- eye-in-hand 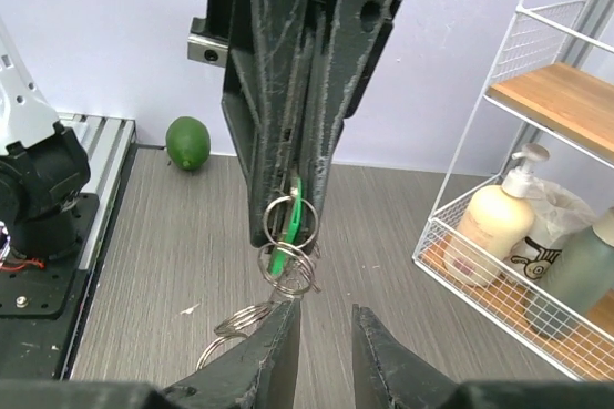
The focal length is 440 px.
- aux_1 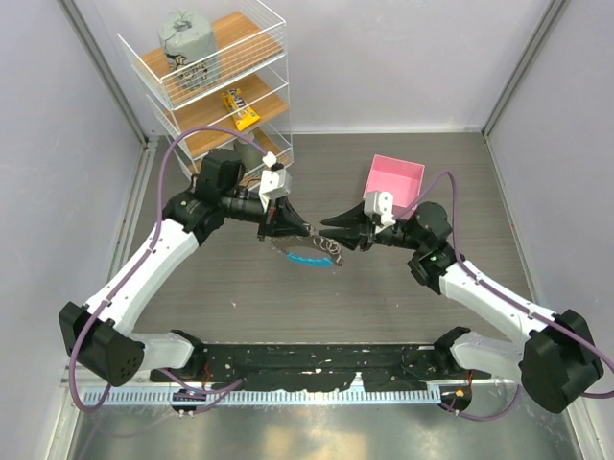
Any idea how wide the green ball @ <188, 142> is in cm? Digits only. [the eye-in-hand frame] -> 6.2
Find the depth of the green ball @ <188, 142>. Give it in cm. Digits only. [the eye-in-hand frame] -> 61.8
